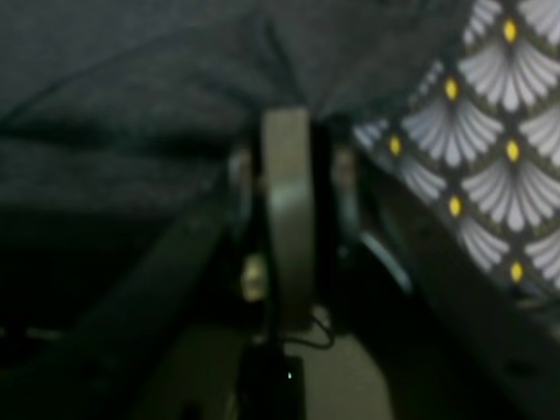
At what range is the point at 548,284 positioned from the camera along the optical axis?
0.17 meters

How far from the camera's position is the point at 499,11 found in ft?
0.56

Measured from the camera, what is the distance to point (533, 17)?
0.17 m

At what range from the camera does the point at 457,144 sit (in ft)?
0.58

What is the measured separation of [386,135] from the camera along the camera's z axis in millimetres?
183

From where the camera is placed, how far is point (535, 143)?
169 mm

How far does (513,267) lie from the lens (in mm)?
172

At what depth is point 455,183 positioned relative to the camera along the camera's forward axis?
17.7cm

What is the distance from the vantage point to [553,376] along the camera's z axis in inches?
2.19
